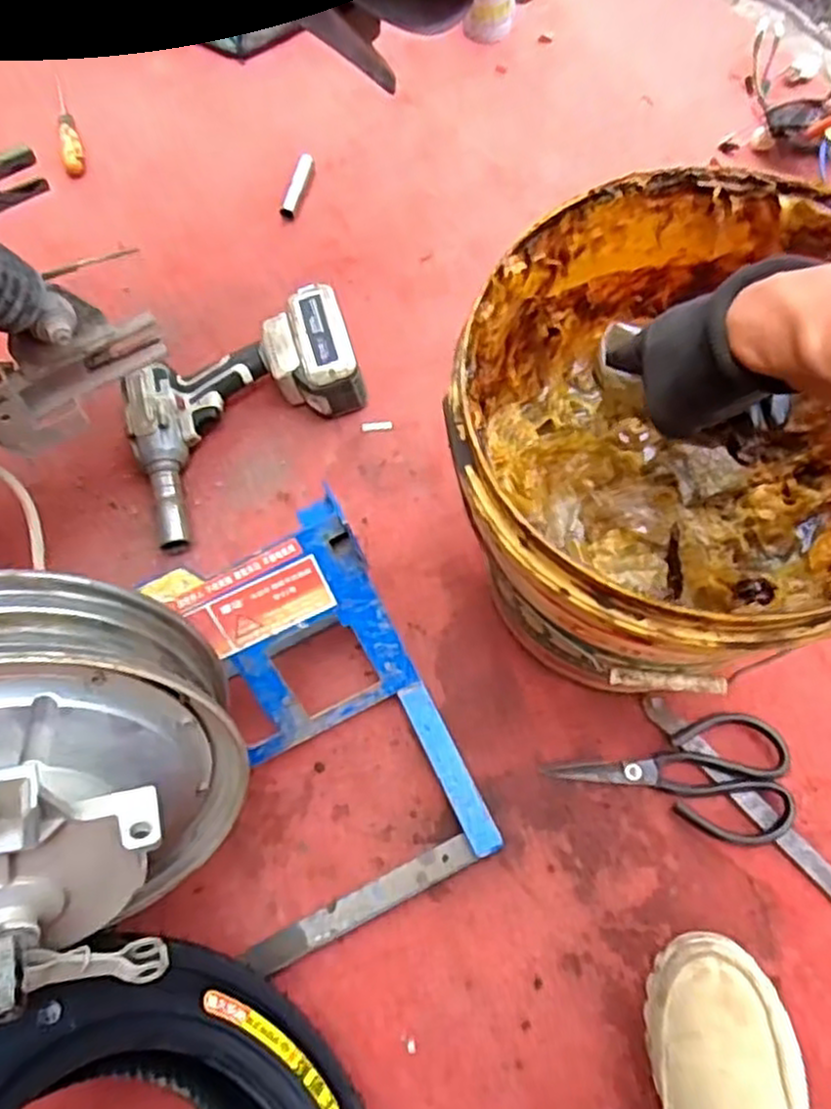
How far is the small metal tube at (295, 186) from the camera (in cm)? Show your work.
Edges: (310, 154), (284, 219)
Real span across the view ≈ 8.3 cm
Span in pixels = sqrt((310 - 284)^2 + (219 - 154)^2) = 70 px
Focal length ≈ 750 px
Depth = focal length * real span / span in pixels = 750 * 8.3 / 70 = 88.9 cm
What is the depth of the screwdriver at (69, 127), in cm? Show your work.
Edges: (55, 77), (80, 178)
Real span across the view ≈ 13.4 cm
Span in pixels = sqrt((80 - 55)^2 + (178 - 77)^2) = 104 px
Depth = focal length * real span / span in pixels = 750 * 13.4 / 104 = 96.6 cm
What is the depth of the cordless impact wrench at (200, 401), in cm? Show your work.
Edges: (139, 466), (356, 357)
Real span across the view ≈ 24.6 cm
Span in pixels = sqrt((356 - 139)^2 + (466 - 357)^2) = 243 px
Depth = focal length * real span / span in pixels = 750 * 24.6 / 243 = 75.9 cm
